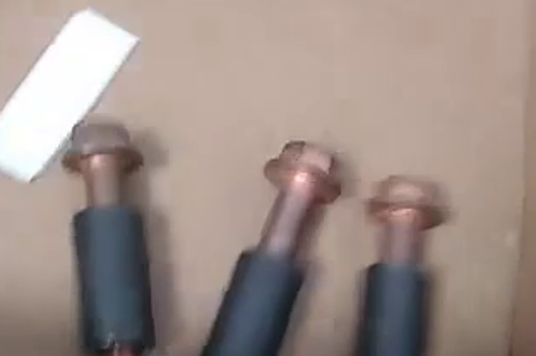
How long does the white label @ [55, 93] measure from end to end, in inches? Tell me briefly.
The real-world length of the white label @ [55, 93] comes to approximately 2.1 inches.

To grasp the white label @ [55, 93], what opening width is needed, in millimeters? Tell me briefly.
Width-wise, the white label @ [55, 93] comes in at 20 millimeters.

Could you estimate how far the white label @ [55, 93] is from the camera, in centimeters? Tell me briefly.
The white label @ [55, 93] has a depth from the camera of 21.2 centimeters.

